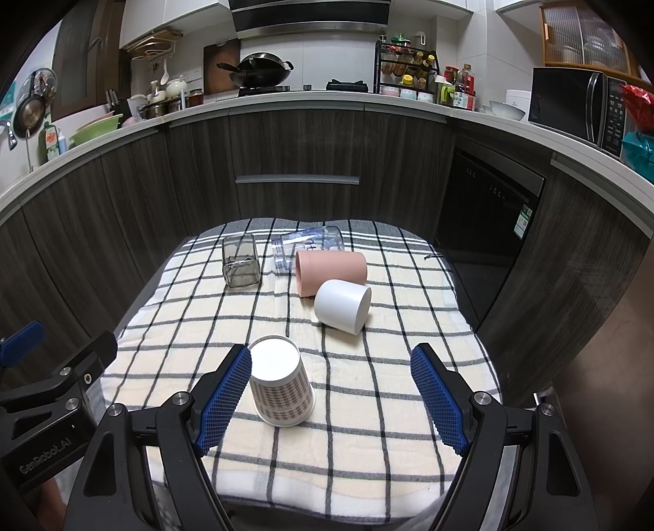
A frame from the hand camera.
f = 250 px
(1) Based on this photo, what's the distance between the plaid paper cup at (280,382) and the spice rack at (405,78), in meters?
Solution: The distance is about 1.445 m.
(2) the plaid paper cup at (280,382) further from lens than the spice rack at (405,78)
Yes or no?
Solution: no
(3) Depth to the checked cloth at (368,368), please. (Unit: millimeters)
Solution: 307 mm from the camera.
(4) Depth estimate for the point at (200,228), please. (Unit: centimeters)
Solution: It's about 127.3 cm away.
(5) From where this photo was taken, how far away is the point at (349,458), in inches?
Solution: About 8.5 in from the camera.
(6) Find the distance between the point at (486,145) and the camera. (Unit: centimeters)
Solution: Roughly 62.1 cm.
